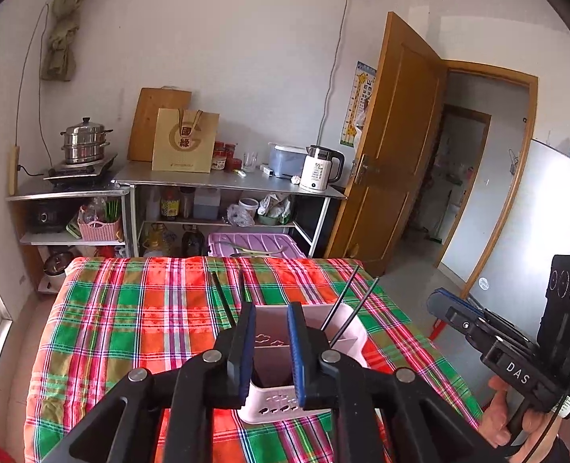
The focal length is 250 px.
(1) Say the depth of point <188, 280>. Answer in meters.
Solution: 0.48 m
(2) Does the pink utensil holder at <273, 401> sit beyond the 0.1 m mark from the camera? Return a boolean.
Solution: True
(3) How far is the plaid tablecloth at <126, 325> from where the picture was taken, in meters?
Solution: 0.33 m
